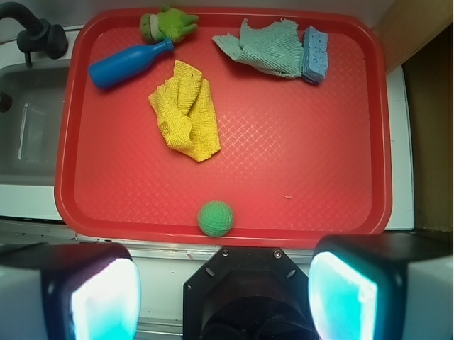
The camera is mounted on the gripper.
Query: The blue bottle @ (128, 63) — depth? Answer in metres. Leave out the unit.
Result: 0.289
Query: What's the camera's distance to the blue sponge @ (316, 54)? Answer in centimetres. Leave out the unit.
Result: 28.1
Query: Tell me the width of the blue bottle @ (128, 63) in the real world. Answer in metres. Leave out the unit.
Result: 0.035
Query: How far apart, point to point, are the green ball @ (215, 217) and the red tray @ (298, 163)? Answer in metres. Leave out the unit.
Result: 0.124
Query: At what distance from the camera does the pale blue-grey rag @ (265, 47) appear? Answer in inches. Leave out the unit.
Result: 11.2
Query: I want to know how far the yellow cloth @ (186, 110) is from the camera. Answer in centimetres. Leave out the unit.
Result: 27.8
